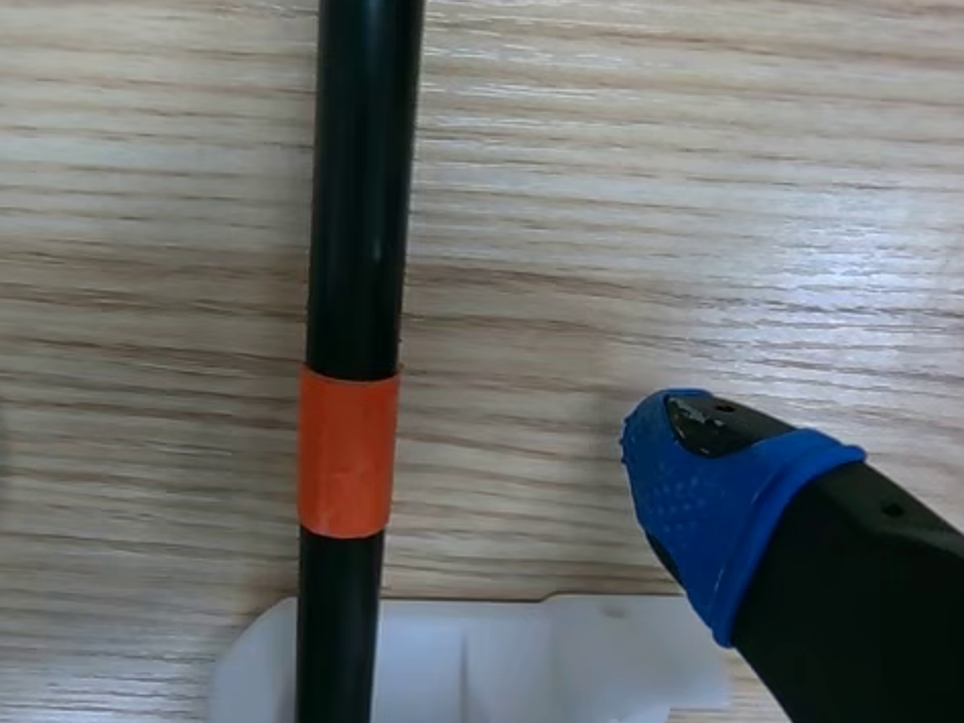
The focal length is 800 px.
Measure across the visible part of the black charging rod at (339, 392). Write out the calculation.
Actual size ~ 1.2 cm
Edge pixels: (304, 390), (397, 396)
Size in pixels = sqrt((397 - 304)**2 + (396 - 390)**2) = 93 px
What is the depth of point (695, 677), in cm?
12.7
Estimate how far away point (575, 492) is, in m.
0.14
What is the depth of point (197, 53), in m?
0.11
